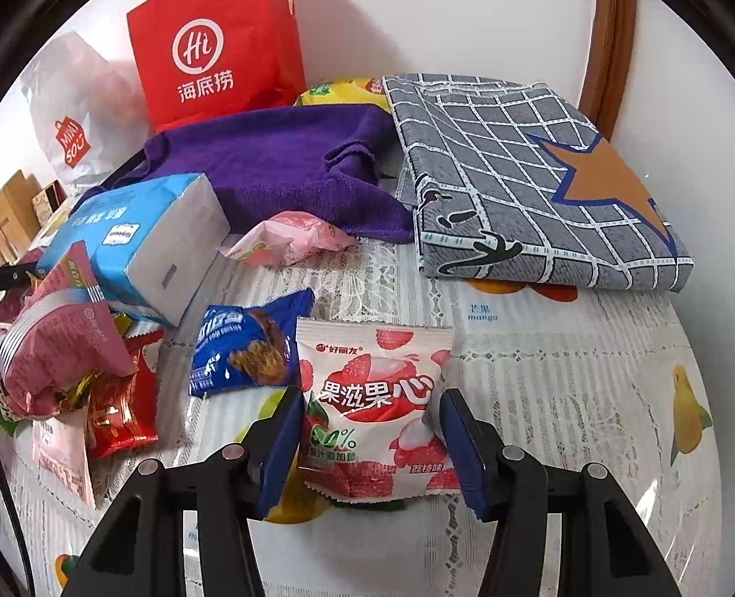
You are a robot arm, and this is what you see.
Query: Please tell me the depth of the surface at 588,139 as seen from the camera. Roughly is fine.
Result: around 242 mm
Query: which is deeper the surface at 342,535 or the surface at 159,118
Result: the surface at 159,118
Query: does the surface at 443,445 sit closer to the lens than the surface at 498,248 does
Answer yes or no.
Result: yes
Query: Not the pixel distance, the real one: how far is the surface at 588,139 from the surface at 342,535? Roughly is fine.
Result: around 415 mm
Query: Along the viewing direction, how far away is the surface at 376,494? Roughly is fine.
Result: around 92 mm
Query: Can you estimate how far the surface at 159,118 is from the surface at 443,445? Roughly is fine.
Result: around 524 mm
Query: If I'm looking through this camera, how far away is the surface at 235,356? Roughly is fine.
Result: around 124 mm
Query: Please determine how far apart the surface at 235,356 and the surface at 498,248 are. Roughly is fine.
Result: around 137 mm
